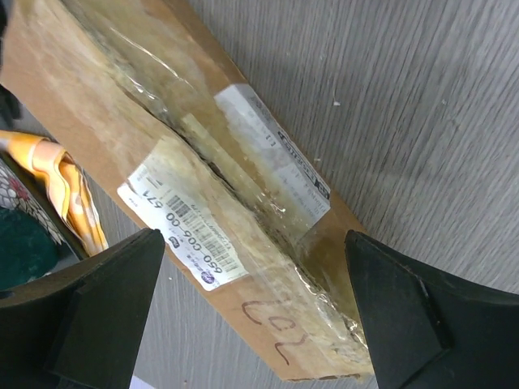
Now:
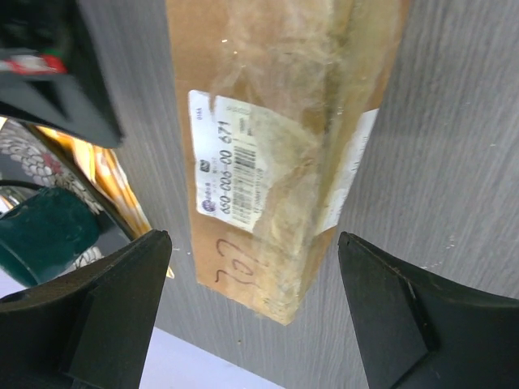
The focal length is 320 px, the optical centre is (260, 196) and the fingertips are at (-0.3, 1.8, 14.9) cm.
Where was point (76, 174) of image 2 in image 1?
[44, 207]
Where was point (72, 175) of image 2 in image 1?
[39, 205]
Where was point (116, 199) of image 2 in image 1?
[84, 237]
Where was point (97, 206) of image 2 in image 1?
[61, 237]
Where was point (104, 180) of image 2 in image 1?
[75, 218]
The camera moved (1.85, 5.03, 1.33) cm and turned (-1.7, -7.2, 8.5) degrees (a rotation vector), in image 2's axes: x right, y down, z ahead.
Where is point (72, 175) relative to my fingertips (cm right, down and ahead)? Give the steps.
In image 1: (39, 205)
Lens distortion: small
Without the rotation = (39, 205) rotated by (1.7, 7.2, -8.5) degrees = (97, 223)
Parallax in y = 223 - 175 = 48 px
Pixels from centre = 223 - 196 = 27 px
Depth = (focal length * move down - pixels from centre * move ahead) / parallax = (320 * 5.03 - 27 * 1.33) / 48 = (1609.6 - 35.91) / 48 = 1573.69 / 48 = 32.8 cm
Right of the camera ≈ -19.5 cm
Down from the camera ≈ -2.2 cm
Offset = (right, down, depth) - fingertips = (-19.5, -2.2, 32.8) - (-0.3, 1.8, 14.9) = (-19.2, -4.0, 17.9) cm
Between the fingers? no
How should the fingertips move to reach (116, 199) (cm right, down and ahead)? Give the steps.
In image 1: (84, 237)
Lens distortion: small
Without the rotation = (84, 237) rotated by (1.7, 7.2, -8.5) degrees = (140, 247)
Parallax in y = 247 - 199 = 48 px
Pixels from centre = 247 - 196 = 51 px
Depth = (focal length * move down - pixels from centre * move ahead) / parallax = (320 * 5.03 - 51 * 1.33) / 48 = (1609.6 - 67.83) / 48 = 1541.77 / 48 = 32.1 cm
Right of the camera ≈ -14.6 cm
Down from the camera ≈ 0.4 cm
Offset = (right, down, depth) - fingertips = (-14.6, 0.4, 32.1) - (-0.3, 1.8, 14.9) = (-14.3, -1.4, 17.2) cm
Between the fingers? no
